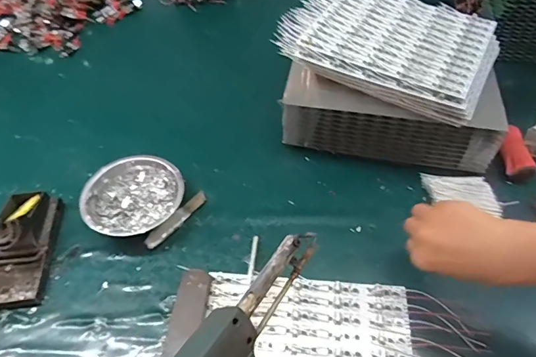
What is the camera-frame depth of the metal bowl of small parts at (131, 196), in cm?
56.7
